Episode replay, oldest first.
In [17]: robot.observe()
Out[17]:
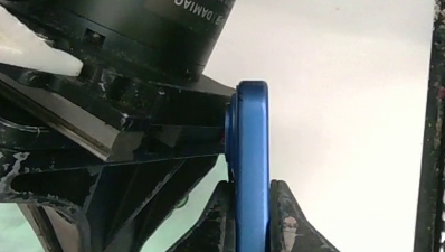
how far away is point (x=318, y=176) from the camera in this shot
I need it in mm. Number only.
406
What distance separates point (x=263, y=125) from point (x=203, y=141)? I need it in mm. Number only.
45
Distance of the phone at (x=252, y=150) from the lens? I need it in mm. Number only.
111
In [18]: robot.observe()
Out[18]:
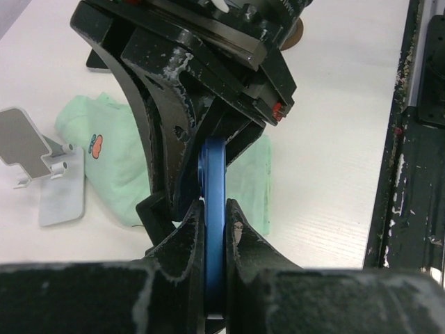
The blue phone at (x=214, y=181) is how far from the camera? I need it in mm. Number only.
111
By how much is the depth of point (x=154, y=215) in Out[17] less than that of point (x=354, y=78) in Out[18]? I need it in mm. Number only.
256
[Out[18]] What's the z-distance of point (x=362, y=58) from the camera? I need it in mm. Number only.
459
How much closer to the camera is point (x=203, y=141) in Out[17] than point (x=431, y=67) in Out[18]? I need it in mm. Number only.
265
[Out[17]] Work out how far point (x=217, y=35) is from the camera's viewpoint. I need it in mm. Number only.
141
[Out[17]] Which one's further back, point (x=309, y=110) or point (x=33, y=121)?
point (x=309, y=110)
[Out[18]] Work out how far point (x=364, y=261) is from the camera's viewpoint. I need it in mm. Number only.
346
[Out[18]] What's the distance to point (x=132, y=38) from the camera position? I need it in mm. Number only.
94
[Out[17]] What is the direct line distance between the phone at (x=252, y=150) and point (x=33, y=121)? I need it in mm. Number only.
47
